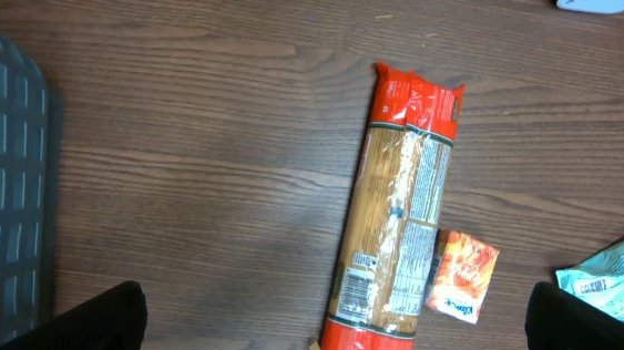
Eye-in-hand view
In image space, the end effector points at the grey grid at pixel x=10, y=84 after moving up.
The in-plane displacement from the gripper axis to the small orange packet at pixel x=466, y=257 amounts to 125 mm right and 143 mm down.
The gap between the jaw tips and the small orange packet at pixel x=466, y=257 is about 272 mm.
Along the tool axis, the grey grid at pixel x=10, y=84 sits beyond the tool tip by 175 mm.
